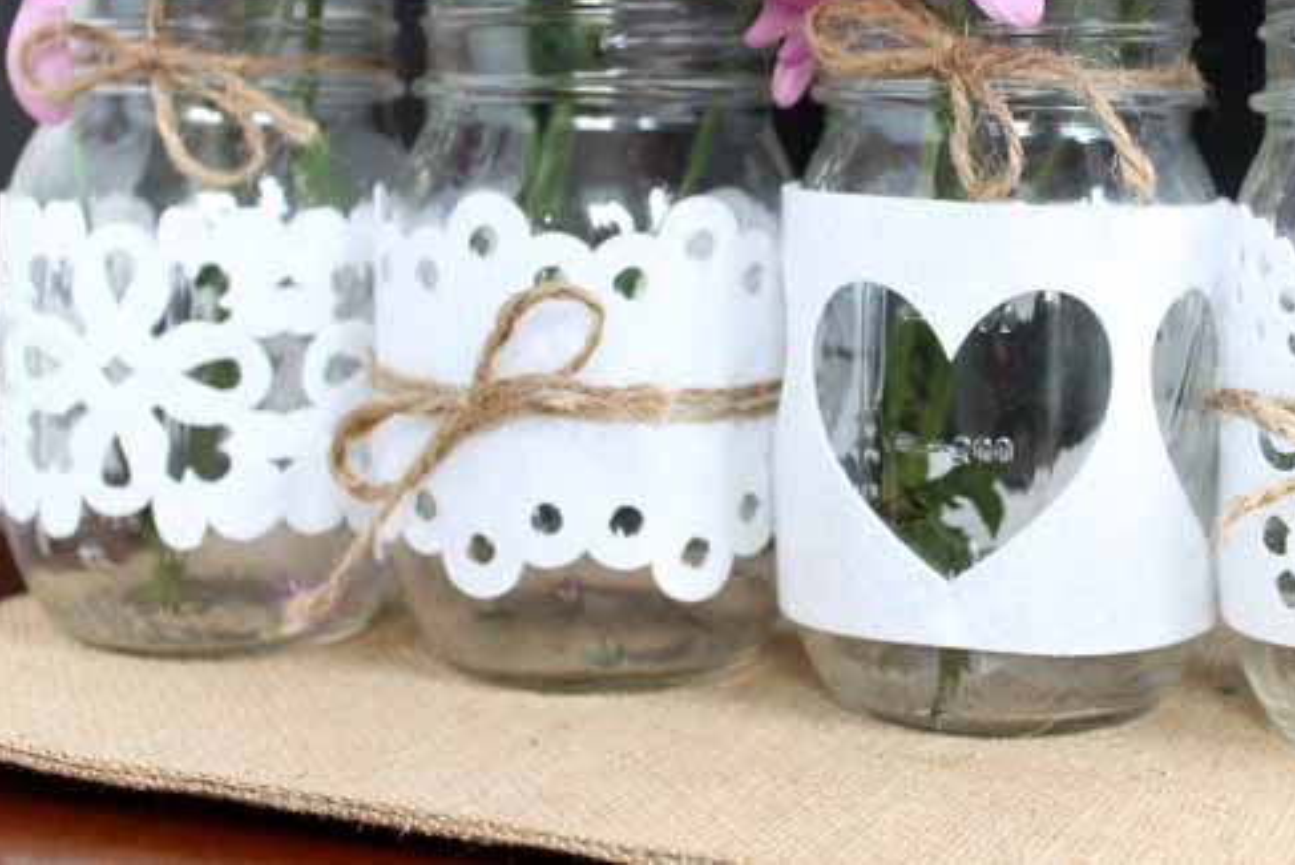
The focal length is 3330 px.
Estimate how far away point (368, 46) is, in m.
0.652
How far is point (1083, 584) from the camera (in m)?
0.577
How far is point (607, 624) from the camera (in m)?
0.614
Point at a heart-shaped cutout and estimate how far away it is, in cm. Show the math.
Pixel: (961, 413)
Endpoints: (823, 416), (1104, 413)
Size in pixels = √((1104 - 823)² + (416 - 413)²) = 281 px
Actual size ≈ 4.9 cm
Distance from the camera = focal length · actual size / size in pixels = 3330 · 4.9 / 281 = 58.1 cm
